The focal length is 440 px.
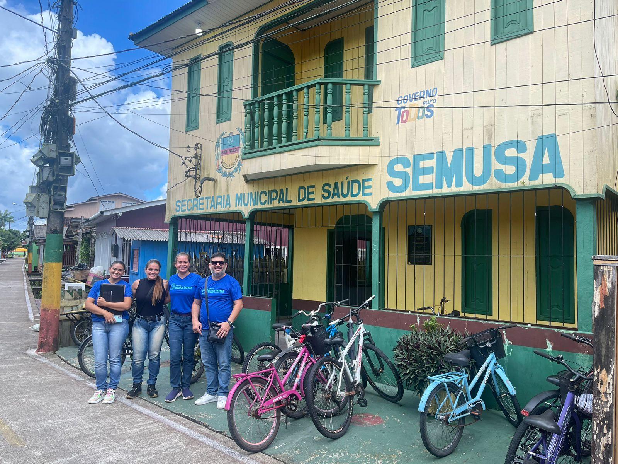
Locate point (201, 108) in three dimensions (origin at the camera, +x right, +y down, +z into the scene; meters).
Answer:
(-2.51, -2.88, 10.27)

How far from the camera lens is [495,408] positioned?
5473 mm

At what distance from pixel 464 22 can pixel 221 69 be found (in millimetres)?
5624

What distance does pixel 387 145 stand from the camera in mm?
6895

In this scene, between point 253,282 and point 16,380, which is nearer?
point 16,380

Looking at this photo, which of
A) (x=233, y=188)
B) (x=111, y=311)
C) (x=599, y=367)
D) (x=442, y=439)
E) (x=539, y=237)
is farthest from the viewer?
(x=233, y=188)

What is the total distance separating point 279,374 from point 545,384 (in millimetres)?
3012

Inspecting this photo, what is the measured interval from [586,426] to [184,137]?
9.55 meters

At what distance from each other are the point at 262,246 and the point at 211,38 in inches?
219

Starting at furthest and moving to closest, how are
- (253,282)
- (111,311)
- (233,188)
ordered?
(253,282), (233,188), (111,311)

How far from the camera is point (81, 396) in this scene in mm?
5910

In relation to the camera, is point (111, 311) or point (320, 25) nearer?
point (111, 311)

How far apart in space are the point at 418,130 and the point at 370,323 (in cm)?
296

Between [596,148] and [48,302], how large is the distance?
30.8 ft

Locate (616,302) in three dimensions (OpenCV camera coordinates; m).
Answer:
(2.05, 0.47, 2.93)

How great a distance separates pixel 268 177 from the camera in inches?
336

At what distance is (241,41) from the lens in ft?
31.2

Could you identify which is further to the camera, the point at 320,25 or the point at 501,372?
the point at 320,25

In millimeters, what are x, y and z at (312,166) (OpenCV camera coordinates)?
(62, -1098, 7383)

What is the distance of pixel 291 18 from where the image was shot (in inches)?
340

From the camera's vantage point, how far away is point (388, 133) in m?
6.92

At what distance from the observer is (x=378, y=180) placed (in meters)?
6.92

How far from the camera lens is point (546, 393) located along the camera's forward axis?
12.6ft
